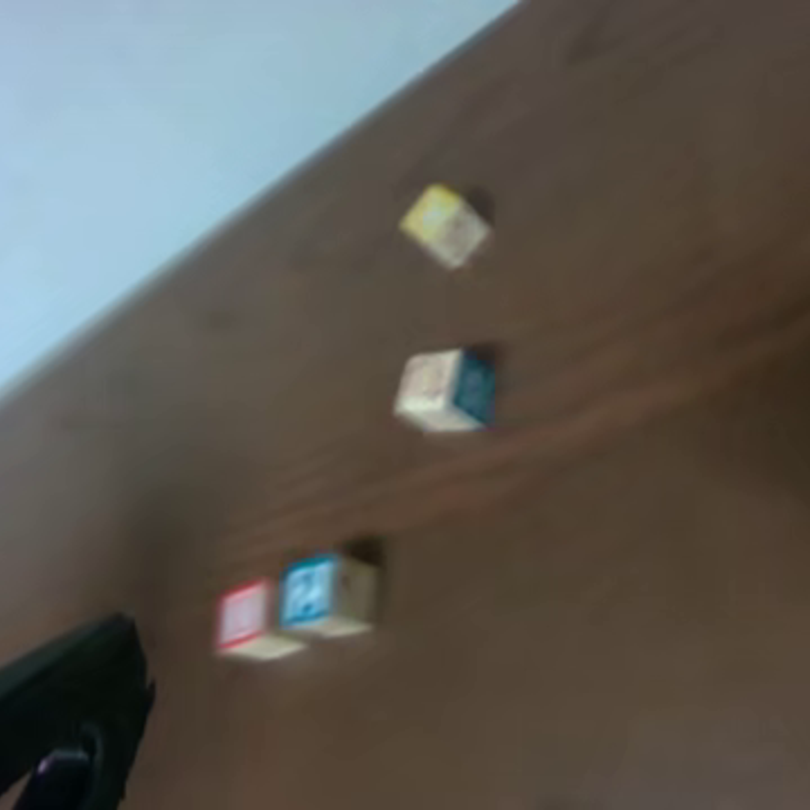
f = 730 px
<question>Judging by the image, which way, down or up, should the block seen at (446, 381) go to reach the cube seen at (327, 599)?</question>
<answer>down</answer>
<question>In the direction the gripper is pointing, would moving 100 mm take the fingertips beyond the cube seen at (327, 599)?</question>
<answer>No</answer>
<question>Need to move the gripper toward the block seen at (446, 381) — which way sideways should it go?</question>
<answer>left</answer>
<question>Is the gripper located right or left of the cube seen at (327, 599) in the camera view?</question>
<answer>right</answer>
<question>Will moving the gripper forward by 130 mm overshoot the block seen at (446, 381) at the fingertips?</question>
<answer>No</answer>
